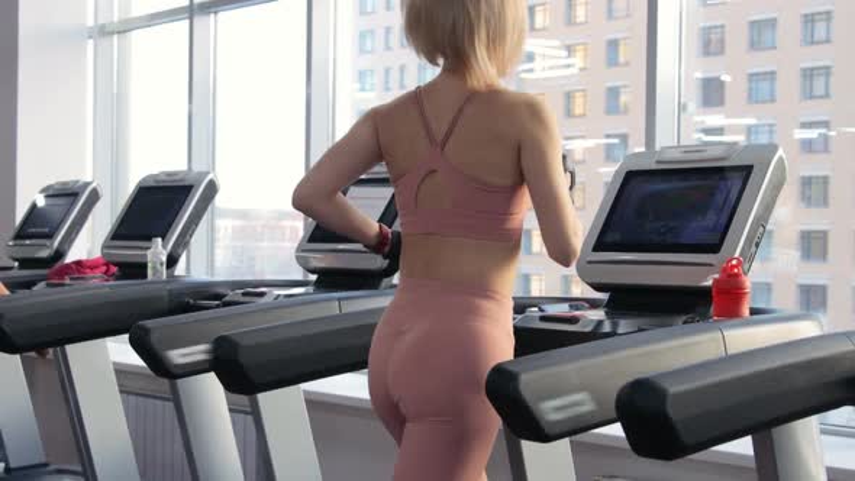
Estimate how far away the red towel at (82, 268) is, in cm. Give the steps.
Endpoints: (48, 273), (117, 270)
Actual span ≈ 22.1 cm
Apparent span = √((117 - 48)² + (273 - 270)²) = 69 px
Focal length ≈ 1150 px
Depth = focal length · actual span / apparent span = 1150 · 22.1 / 69 = 368.3 cm
